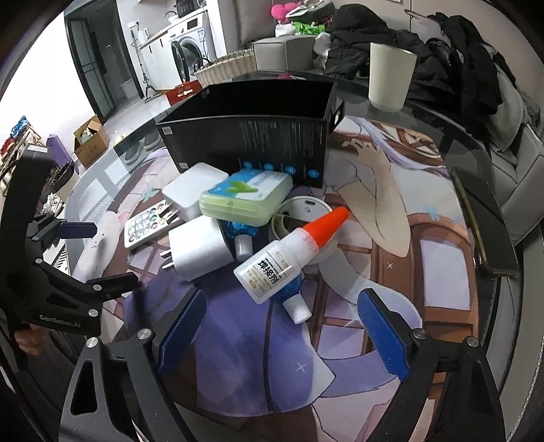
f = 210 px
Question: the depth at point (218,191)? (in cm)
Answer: 13.9

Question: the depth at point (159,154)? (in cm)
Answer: 26.3

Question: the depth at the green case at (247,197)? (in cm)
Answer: 13.3

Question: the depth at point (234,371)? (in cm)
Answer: 11.7

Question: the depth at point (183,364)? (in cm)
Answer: 11.9

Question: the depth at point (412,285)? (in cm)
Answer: 13.9

